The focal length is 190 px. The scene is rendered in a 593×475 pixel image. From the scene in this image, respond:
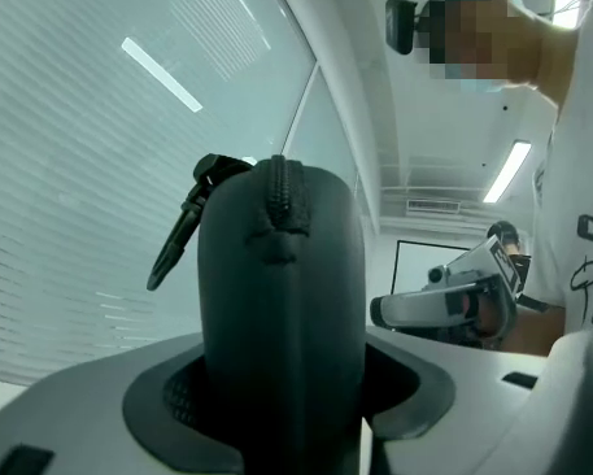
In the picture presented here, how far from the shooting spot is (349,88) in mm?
1337

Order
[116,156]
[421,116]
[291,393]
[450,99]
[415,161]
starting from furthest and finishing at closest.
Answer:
1. [415,161]
2. [421,116]
3. [450,99]
4. [116,156]
5. [291,393]

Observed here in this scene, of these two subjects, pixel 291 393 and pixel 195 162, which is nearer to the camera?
pixel 291 393

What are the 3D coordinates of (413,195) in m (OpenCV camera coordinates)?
(2.005, -0.721, 3.048)

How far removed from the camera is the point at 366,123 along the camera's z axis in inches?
75.40

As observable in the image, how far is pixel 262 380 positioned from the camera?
0.217 feet

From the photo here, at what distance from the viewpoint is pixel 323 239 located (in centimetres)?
7.1

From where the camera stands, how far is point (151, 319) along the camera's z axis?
366 mm

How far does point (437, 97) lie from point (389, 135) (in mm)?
782

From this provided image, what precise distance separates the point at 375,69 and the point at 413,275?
6.389ft

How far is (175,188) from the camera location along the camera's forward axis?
39.7 cm

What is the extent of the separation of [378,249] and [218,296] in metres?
3.758

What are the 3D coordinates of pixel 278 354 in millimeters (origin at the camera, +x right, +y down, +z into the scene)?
(-7, 43, 65)

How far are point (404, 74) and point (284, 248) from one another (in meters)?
2.347

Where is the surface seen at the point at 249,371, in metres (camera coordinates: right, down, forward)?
(-0.018, 0.052, 0.066)

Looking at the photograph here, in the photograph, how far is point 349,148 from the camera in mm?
1456

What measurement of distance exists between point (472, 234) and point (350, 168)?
3129mm

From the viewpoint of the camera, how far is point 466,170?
2.263m

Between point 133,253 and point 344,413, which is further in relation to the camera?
point 133,253

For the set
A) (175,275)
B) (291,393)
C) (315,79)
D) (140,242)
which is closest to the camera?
(291,393)

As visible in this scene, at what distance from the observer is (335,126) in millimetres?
1168

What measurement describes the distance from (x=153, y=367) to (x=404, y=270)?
1.570 m
